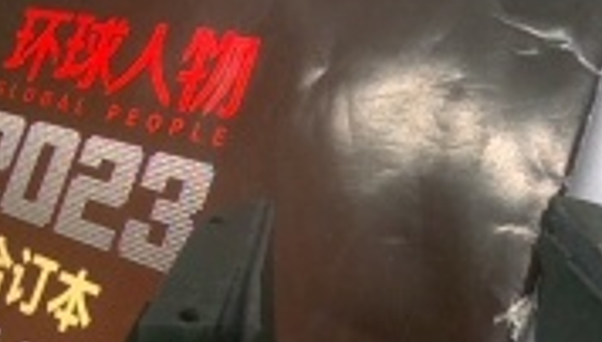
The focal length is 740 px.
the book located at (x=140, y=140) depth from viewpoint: 15.5 cm
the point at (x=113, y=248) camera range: 15.0 cm
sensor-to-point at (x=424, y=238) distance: 11.7 cm
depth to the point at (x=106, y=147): 16.0 cm
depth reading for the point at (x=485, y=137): 11.7 cm
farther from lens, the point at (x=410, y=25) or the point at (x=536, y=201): the point at (x=410, y=25)
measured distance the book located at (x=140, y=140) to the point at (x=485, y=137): 7.3 cm
